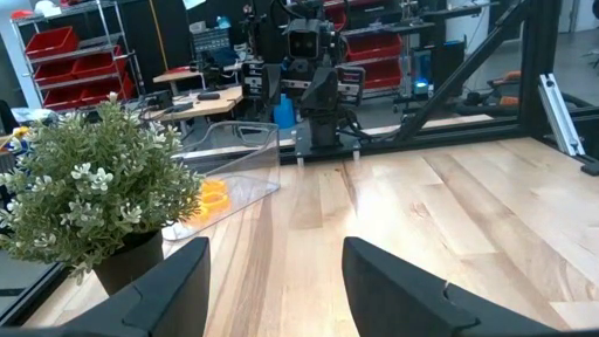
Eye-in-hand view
> teleop check: sideways distance from claw to the potted plant? Roughly is fine.
131 millimeters to the left.
> how far do I still have to push forward to be even with the potted plant
Roughly is fine.
198 millimeters.
